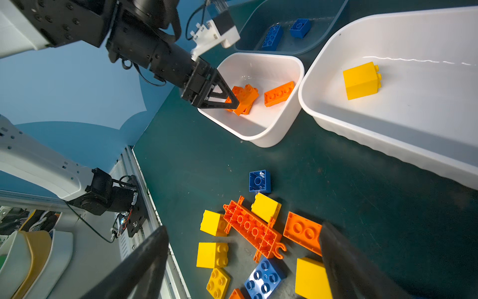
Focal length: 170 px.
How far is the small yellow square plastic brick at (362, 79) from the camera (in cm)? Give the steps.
Physical span ≈ 4.3 cm
Opposite edges: (359, 66), (366, 95)
Span in pixels = √((366 - 359)² + (95 - 66)²) = 30 px
Depth = focal length × physical span / span in pixels = 170 × 4.3 / 30 = 24.4 cm
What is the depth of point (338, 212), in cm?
22.1
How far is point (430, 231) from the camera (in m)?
0.172
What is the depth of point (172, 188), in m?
0.437
